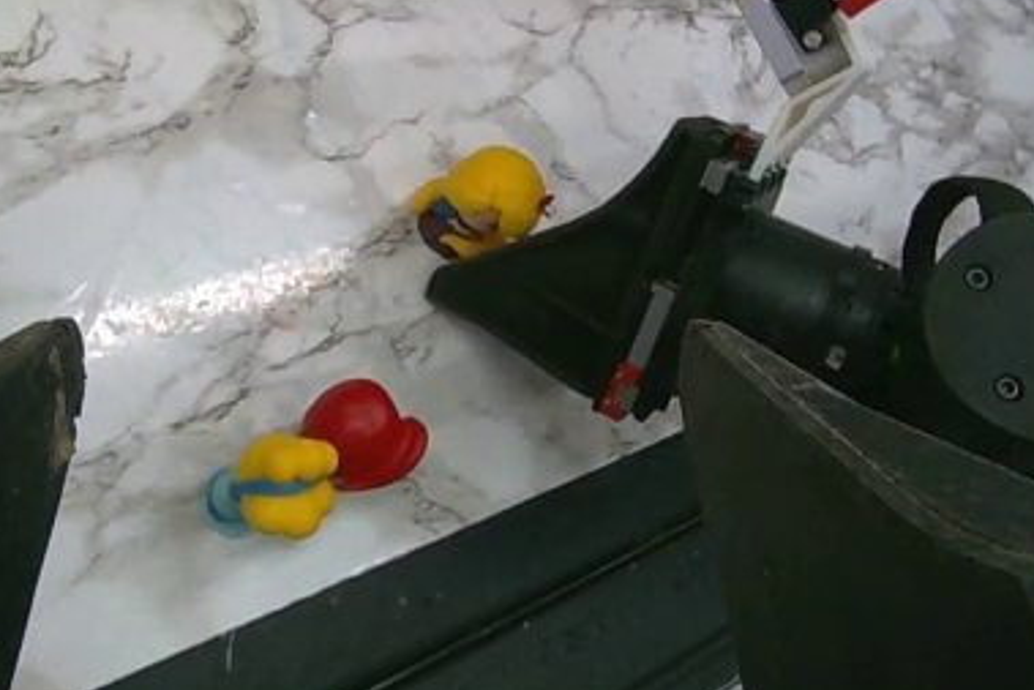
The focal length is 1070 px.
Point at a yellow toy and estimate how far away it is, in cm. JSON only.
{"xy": [489, 203], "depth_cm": 38.4}
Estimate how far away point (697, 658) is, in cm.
42.2
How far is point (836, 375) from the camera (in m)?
0.327
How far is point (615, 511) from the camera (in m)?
0.427
